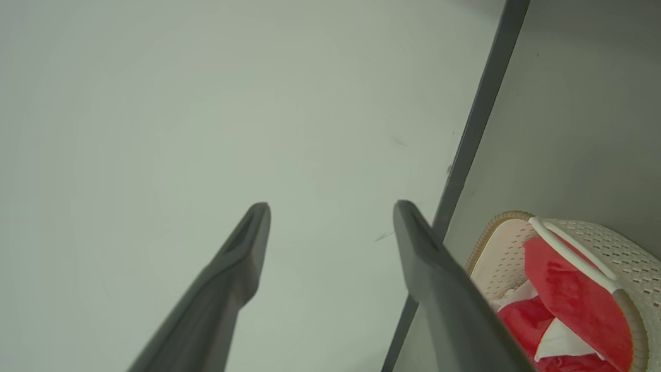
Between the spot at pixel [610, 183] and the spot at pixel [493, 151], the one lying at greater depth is the spot at pixel [493, 151].
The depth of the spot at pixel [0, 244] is 509 millimeters.
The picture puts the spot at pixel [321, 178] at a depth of 655 millimeters.
